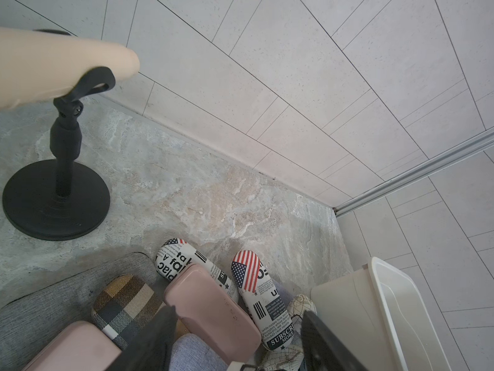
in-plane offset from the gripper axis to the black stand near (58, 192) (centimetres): 24 to the left, 3 down
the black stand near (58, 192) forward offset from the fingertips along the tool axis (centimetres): 18
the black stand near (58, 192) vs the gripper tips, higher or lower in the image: higher
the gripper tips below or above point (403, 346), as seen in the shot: above
